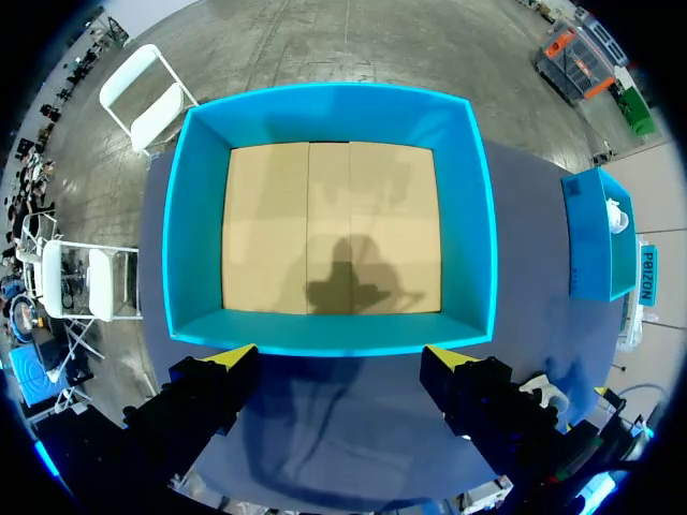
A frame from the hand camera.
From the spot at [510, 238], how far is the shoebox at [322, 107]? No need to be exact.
0.39 meters.
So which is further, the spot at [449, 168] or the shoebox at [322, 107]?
The spot at [449, 168].
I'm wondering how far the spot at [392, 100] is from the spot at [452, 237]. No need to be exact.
0.21 meters.
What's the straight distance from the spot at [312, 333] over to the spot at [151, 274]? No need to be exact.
0.37 meters.
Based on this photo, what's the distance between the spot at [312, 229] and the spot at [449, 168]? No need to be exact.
0.23 meters.
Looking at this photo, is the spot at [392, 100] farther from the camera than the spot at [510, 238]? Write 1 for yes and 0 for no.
0
